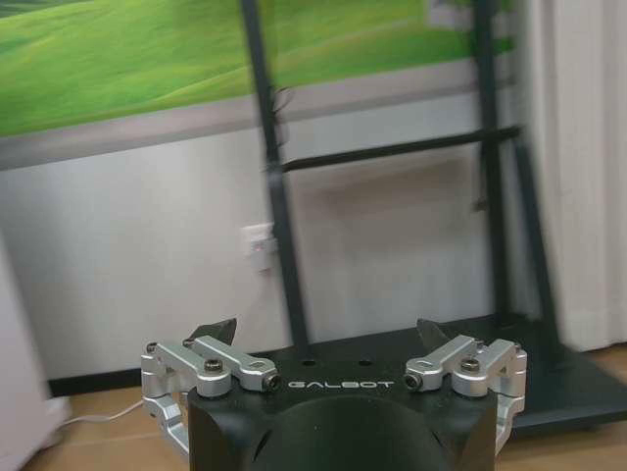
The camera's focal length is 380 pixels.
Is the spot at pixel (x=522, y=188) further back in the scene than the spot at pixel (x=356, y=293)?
No
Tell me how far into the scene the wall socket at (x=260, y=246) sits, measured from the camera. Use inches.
The camera is 41.1 in from the wall socket at (x=260, y=246).
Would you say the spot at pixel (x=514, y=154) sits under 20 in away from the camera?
No
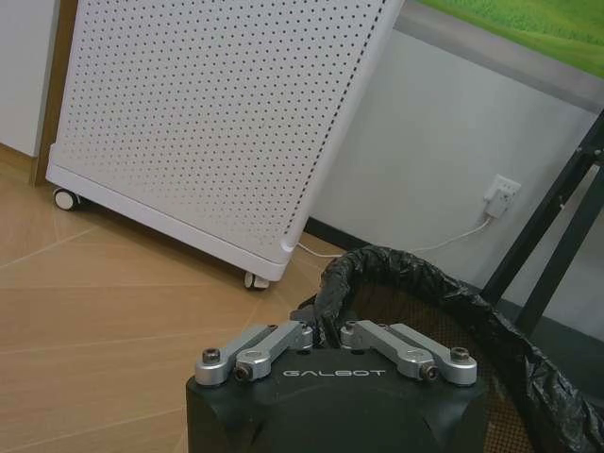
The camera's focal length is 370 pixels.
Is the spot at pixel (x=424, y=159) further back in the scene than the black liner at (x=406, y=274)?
Yes
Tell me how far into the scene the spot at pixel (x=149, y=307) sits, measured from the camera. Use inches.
The camera is 26.2 in from the spot at pixel (x=149, y=307).
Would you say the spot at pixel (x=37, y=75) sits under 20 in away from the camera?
No
